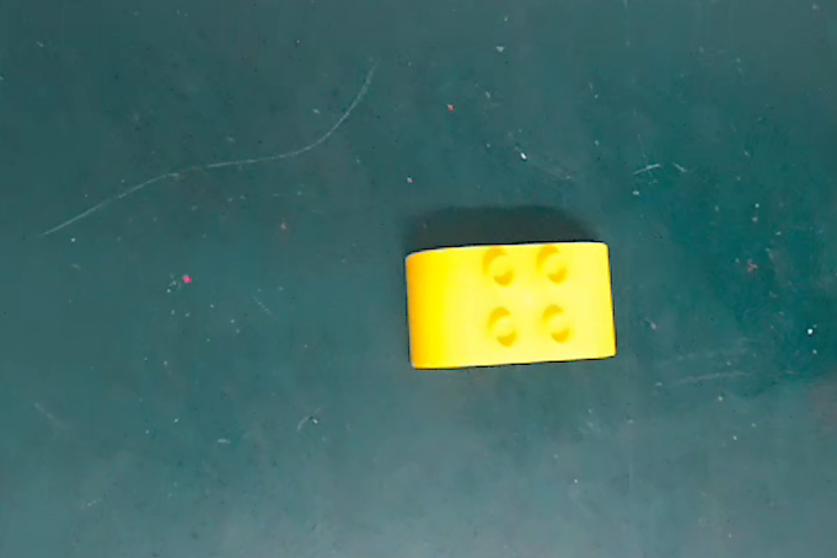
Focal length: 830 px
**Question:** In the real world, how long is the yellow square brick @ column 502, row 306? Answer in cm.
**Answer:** 5.9 centimetres.

